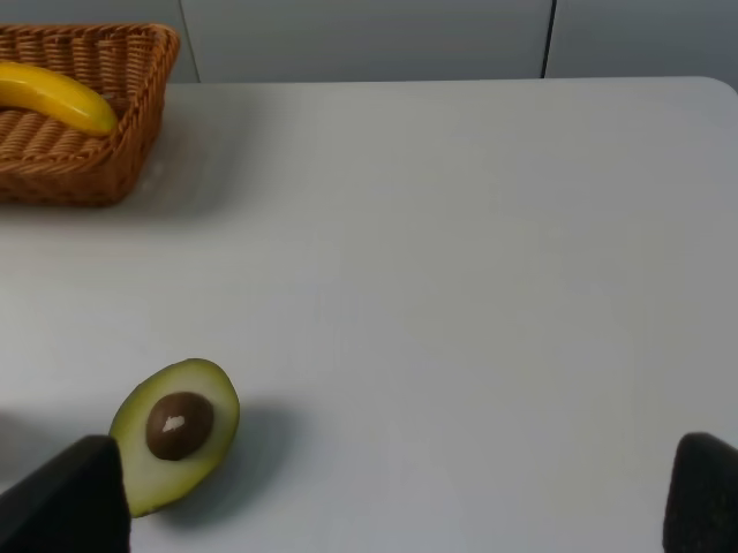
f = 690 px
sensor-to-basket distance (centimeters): 49.9
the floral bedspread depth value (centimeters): No floral bedspread in this image.
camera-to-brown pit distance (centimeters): 37.7
